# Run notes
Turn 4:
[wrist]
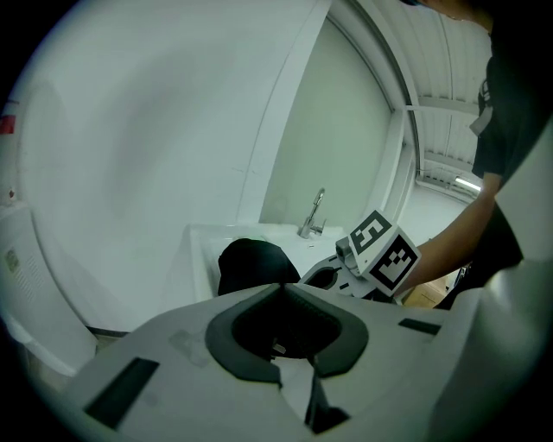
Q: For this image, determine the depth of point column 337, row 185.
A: roughly 96.2cm
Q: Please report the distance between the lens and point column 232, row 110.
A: roughly 32.5cm
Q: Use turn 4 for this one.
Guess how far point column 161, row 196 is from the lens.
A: roughly 31.3cm
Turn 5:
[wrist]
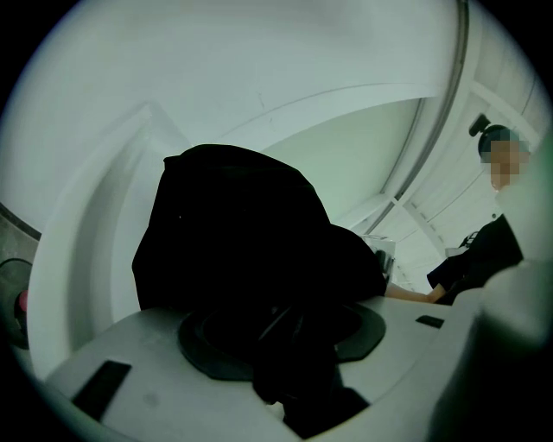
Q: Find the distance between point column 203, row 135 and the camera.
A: roughly 25.5cm
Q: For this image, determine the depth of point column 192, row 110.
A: roughly 20.1cm
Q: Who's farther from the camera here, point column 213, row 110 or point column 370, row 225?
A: point column 370, row 225
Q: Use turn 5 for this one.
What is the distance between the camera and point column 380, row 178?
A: roughly 137.5cm
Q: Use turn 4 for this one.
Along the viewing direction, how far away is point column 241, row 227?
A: roughly 48.3cm
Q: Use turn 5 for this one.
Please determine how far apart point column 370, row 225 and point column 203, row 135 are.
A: roughly 345.9cm
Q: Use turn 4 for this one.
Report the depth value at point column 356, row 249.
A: roughly 14.7cm
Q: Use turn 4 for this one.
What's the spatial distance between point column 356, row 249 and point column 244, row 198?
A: roughly 40.3cm
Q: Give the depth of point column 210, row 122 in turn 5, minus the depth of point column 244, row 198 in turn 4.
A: -22.6cm
